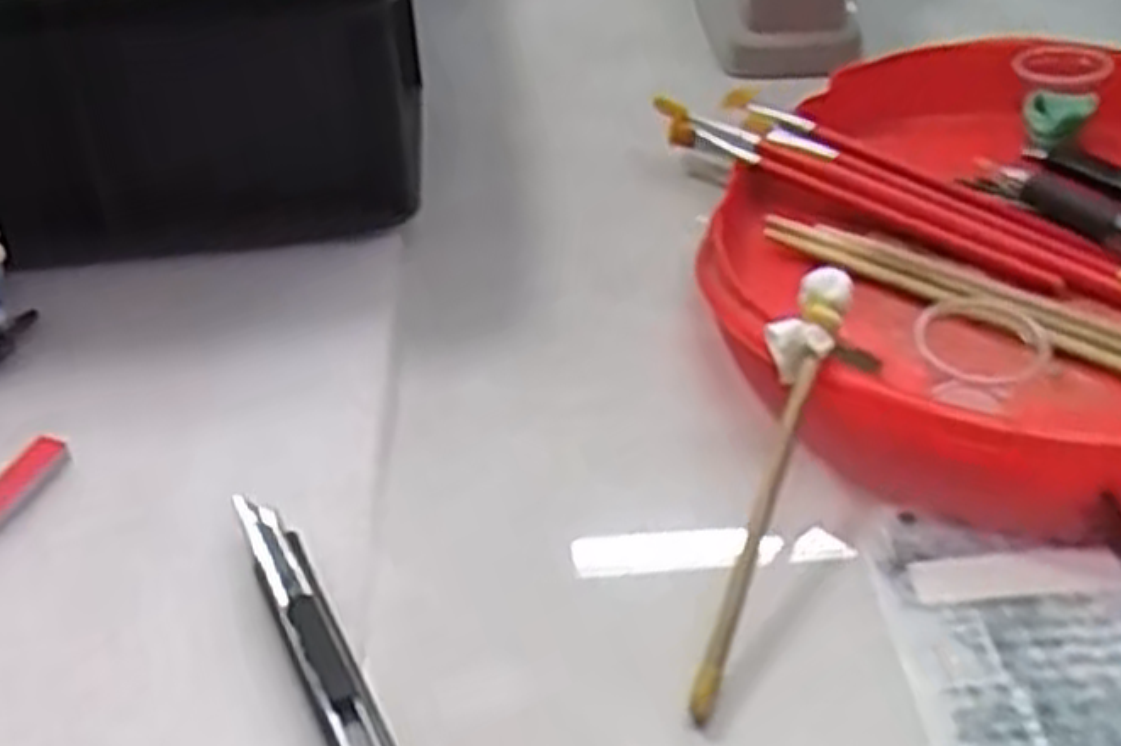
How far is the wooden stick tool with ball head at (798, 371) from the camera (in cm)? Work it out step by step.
Edge pixels: (837, 269), (688, 712)
Physical size ~ 13.3 cm
Size in pixels = sqrt((837 - 688)**2 + (712 - 269)**2) = 467 px
Focal length ~ 1240 px
Distance from the camera = focal length * physical size / size in pixels = 1240 * 13.3 / 467 = 35.3 cm
